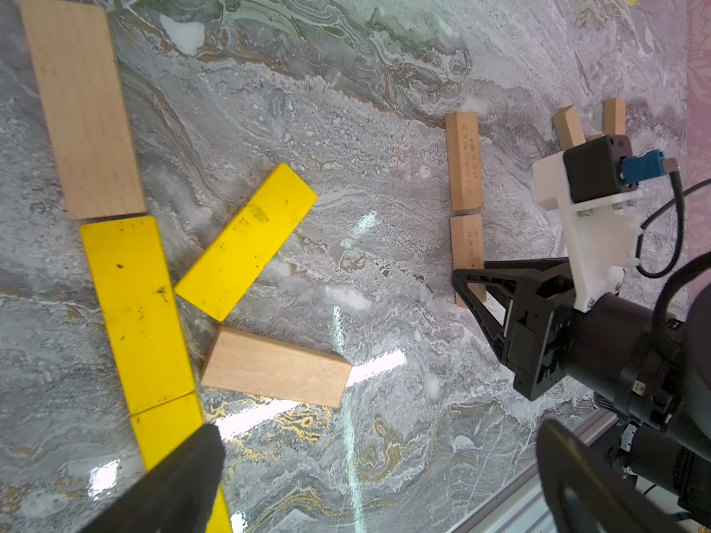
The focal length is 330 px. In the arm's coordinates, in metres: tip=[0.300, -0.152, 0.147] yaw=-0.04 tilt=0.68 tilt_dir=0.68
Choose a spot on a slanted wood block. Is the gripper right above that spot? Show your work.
Slanted wood block: pixel (66, 29)
Where the gripper would land: (272, 328)
Gap right in the image ≈ -0.090 m
Gap up in the image ≈ 0.142 m
Image right, in the arm's axes = (cos(yaw), sin(yaw)) = (cos(-0.04), sin(-0.04)) = (0.999, -0.040)
Image up, in the arm's axes = (-sin(yaw), cos(yaw)) = (0.040, 0.999)
Move = gap right · image right + gap up · image up = -0.090 · (0.999, -0.040) + 0.142 · (0.040, 0.999) = (-0.084, 0.145) m
Goal = tip + move = (0.300, -0.152) + (-0.084, 0.145) = (0.216, -0.007) m
Length of the move = √((-0.084)² + 0.145²) = 0.168 m
Lined up (within 0.02 m)? 0.168 ≥ 0.02, so no
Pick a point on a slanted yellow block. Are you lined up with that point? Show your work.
Slanted yellow block: pixel (234, 260)
Where the gripper would land: (272, 328)
Gap right in the image ≈ -0.024 m
Gap up in the image ≈ 0.043 m
Image right, in the arm's axes = (cos(yaw), sin(yaw)) = (cos(-0.04), sin(-0.04)) = (0.999, -0.040)
Image up, in the arm's axes = (-sin(yaw), cos(yaw)) = (0.040, 0.999)
Move = gap right · image right + gap up · image up = -0.024 · (0.999, -0.040) + 0.043 · (0.040, 0.999) = (-0.022, 0.044) m
Goal = tip + move = (0.300, -0.152) + (-0.022, 0.044) = (0.278, -0.108) m
Length of the move = √((-0.022)² + 0.044²) = 0.049 m
Lined up (within 0.02 m)? 0.049 ≥ 0.02, so no
